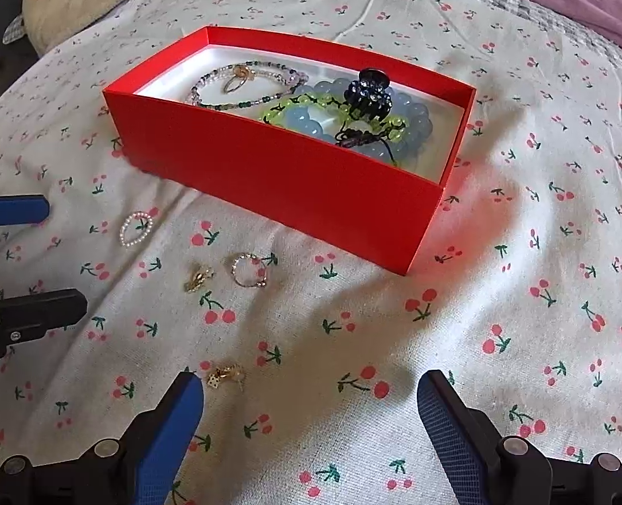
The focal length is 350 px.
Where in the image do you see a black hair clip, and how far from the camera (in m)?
(368,92), 0.155 m

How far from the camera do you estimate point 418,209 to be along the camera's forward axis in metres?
0.12

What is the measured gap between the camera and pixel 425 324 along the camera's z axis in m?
0.13

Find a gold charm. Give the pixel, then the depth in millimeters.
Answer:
[199, 277], 159 millimeters

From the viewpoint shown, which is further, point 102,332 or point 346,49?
point 346,49

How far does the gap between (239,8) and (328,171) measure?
0.31 m

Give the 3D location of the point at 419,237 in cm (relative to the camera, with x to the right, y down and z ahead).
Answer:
(4.2, -0.6, 13.3)

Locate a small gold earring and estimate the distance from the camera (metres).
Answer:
(227, 374), 0.138 metres

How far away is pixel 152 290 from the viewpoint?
0.16 m

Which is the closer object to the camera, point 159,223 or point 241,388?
point 241,388

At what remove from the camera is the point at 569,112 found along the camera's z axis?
21.1cm

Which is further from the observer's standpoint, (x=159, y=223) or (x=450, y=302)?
(x=159, y=223)

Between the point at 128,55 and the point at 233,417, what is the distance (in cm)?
34.7

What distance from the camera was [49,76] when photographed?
329 mm

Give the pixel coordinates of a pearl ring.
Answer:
(135,227)

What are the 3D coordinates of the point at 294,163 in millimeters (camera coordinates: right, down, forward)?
(-6, -35, 135)

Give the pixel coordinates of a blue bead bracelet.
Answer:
(401,114)

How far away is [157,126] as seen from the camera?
0.511 feet

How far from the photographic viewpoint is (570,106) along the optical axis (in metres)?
0.21

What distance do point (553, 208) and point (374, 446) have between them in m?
0.17

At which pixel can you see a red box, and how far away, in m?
(275,174), 0.145 m

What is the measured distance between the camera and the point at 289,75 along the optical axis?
185 millimetres

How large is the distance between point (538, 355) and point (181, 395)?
0.479ft
